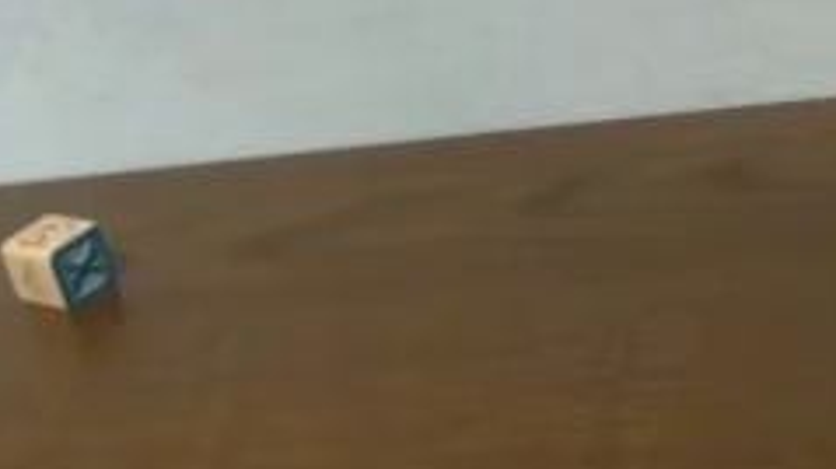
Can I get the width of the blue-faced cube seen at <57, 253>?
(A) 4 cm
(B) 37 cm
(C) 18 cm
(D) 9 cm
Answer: (A)
